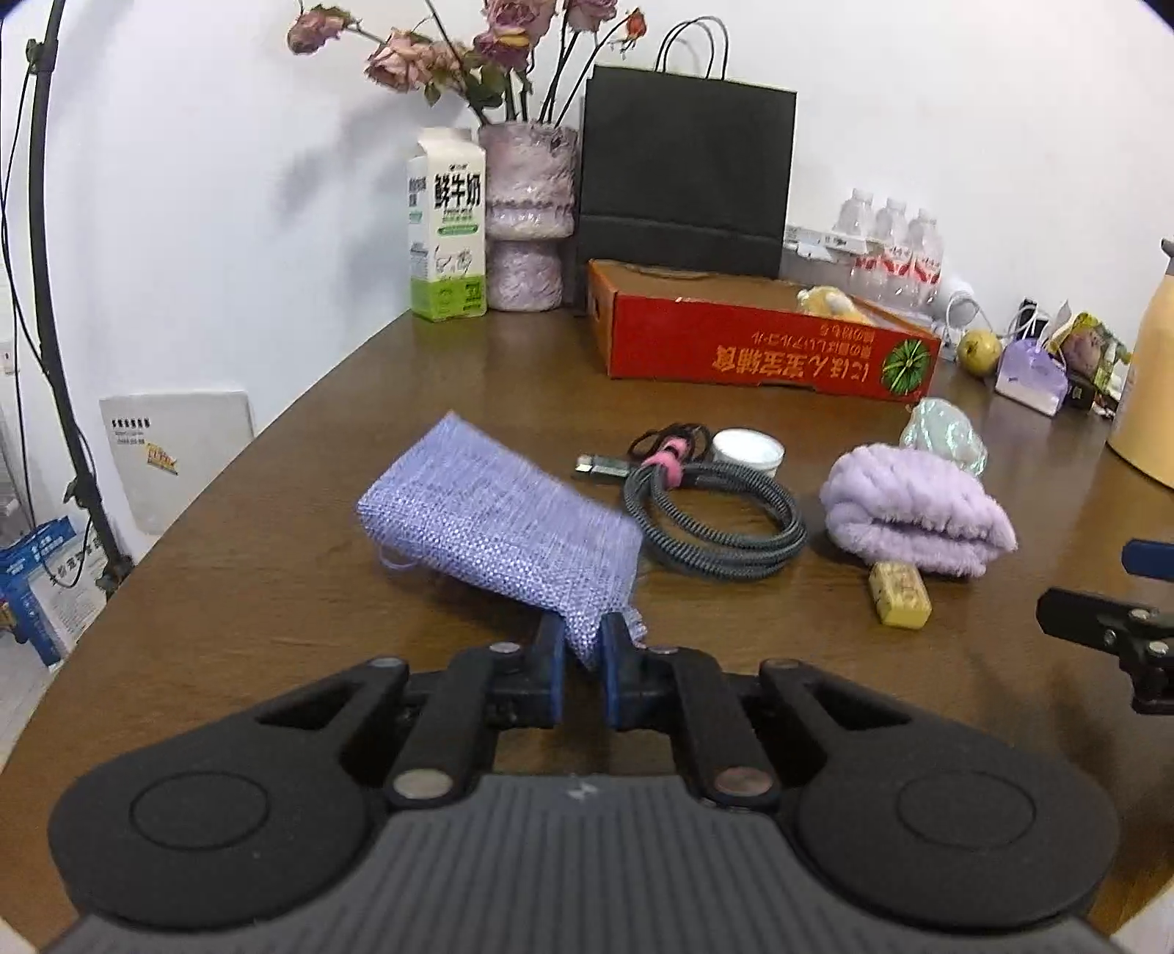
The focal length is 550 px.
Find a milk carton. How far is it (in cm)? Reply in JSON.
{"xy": [447, 227], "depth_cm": 56.5}
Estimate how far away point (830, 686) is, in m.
0.087
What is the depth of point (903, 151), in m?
0.629
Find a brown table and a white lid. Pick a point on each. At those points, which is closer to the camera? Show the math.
Brown table: pixel (293, 558), depth ≈ 22.3 cm
White lid: pixel (748, 448), depth ≈ 30.9 cm
Depths: 22.3 < 30.9
Answer: brown table
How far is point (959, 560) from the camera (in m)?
0.220
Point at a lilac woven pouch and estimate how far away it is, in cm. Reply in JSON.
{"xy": [498, 522], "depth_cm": 17.8}
